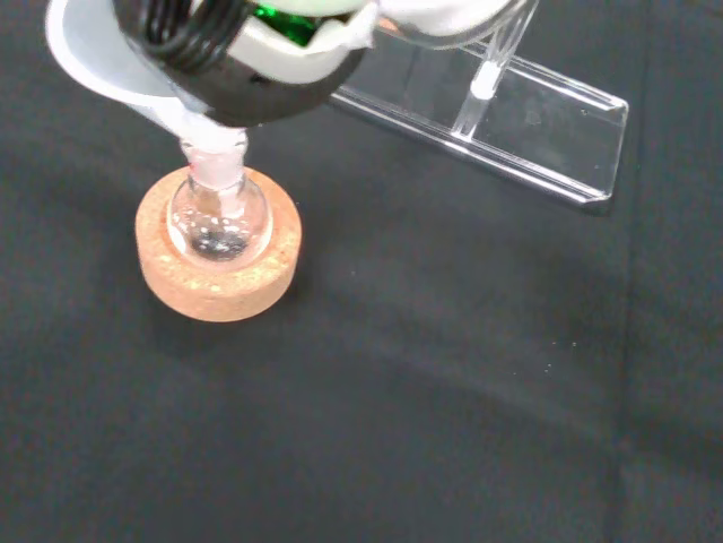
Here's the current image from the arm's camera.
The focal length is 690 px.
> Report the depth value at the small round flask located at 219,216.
Along the camera's viewing axis, the small round flask located at 219,216 is 31.6 cm out.
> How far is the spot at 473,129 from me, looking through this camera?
Along the camera's viewing axis, the spot at 473,129 is 44.6 cm out.
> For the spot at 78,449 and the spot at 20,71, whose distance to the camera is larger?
Of the pair the spot at 78,449 and the spot at 20,71, the one farther out is the spot at 20,71.
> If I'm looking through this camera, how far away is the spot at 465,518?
The depth of the spot at 465,518 is 31.6 cm.
